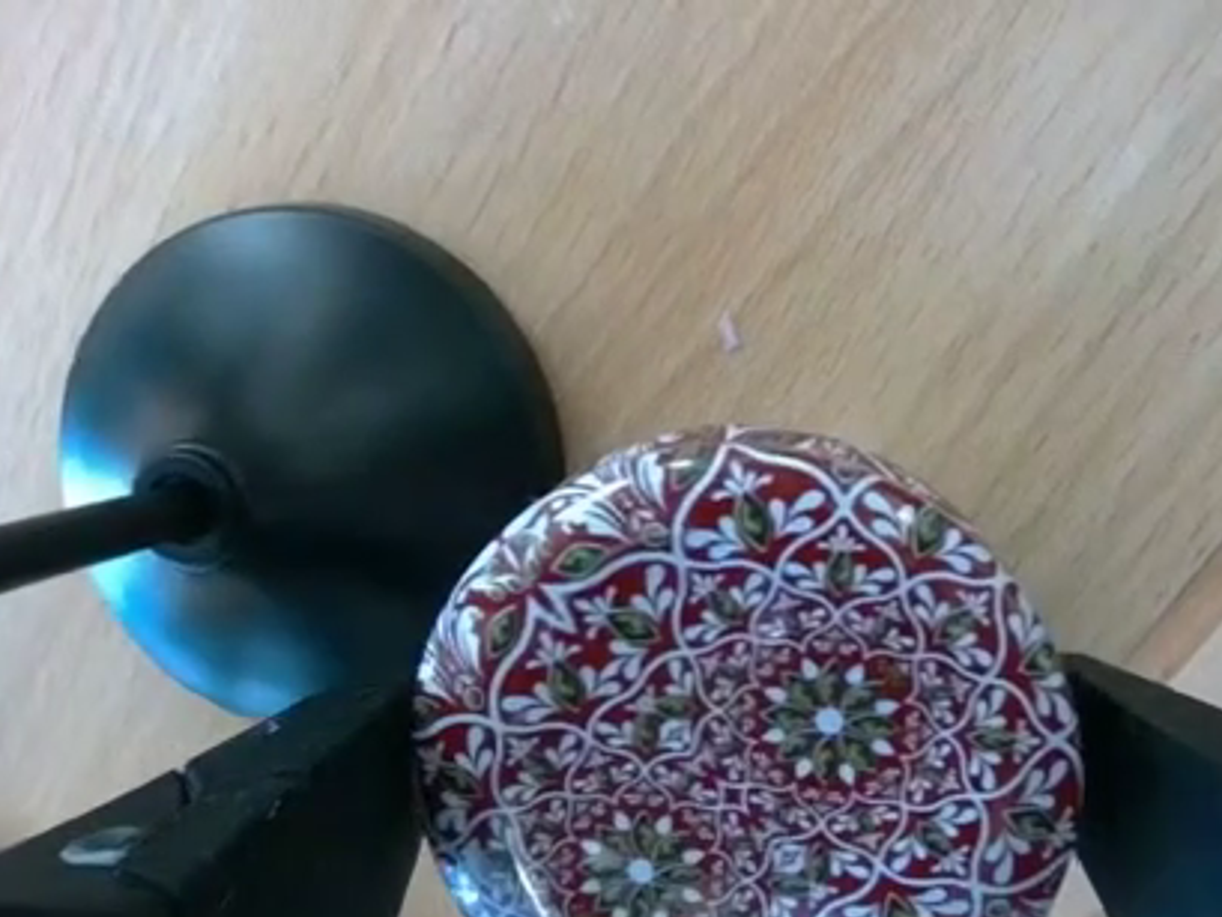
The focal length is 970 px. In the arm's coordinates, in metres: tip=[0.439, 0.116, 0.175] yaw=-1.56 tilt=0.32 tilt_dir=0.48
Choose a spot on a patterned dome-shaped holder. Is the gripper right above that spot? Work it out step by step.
Patterned dome-shaped holder: pixel (751, 748)
Where the gripper would land: (744, 715)
Offset right in the picture ≈ 0.002 m
Offset up in the picture ≈ 0.002 m
Picture right, in the arm's axes = (cos(yaw), sin(yaw)) = (cos(-1.56), sin(-1.56)) = (0.011, -1.000)
Picture up, in the arm's axes = (-sin(yaw), cos(yaw)) = (1.000, 0.011)
Move = offset right * picture right + offset up * picture up = 0.002 * (0.011, -1.000) + 0.002 * (1.000, 0.011) = (0.002, -0.002) m
New position = tip + move = (0.439, 0.116) + (0.002, -0.002) = (0.441, 0.114) m
Distance to move = sqrt(0.002^2 + (-0.002)^2) = 0.003 m
Lined up (within 0.02 m)? 0.003 < 0.02, so yes
